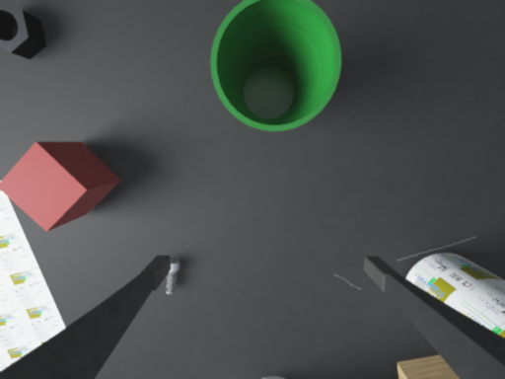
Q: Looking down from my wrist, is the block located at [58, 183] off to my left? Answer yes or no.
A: yes
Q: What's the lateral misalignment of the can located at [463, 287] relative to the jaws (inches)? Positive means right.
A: +5.7
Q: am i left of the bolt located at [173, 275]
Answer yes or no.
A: no
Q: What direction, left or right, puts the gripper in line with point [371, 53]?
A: right
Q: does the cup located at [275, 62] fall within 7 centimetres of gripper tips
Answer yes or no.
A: no
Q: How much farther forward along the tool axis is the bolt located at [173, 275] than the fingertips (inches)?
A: 3.5
